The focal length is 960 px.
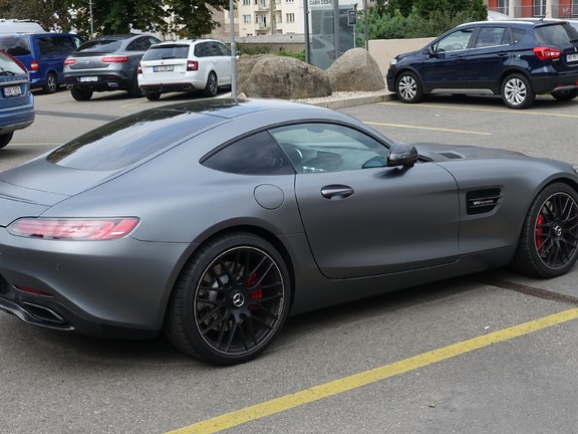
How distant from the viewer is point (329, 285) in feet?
18.3

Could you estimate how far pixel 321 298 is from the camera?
557cm

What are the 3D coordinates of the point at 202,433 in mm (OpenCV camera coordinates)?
(-388, 967, 4305)

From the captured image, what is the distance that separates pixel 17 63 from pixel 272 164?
9.40m

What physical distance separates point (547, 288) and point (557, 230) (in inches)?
17.3

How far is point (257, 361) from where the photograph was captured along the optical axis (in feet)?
17.1

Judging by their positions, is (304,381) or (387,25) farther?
(387,25)

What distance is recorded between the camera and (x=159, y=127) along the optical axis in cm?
568

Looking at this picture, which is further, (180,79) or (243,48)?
(243,48)

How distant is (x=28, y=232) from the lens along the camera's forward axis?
4842 mm

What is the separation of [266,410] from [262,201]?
1.20 meters

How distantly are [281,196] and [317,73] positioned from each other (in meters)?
15.1

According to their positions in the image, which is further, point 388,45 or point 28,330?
point 388,45

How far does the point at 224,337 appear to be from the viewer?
16.8 feet

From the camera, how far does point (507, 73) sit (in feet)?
58.9

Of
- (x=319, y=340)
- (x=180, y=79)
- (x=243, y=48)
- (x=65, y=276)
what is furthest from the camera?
(x=243, y=48)

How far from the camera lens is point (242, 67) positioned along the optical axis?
865 inches

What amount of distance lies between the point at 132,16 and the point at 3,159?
74.7 ft

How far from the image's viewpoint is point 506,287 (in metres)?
6.55

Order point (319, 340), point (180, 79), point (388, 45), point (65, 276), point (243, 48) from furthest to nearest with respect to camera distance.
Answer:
1. point (243, 48)
2. point (388, 45)
3. point (180, 79)
4. point (319, 340)
5. point (65, 276)

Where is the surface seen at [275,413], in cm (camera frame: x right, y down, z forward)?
(-6, 92, 451)

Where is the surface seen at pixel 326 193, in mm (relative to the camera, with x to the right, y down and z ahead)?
(215, -135, 5506)

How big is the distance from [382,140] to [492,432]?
2317mm
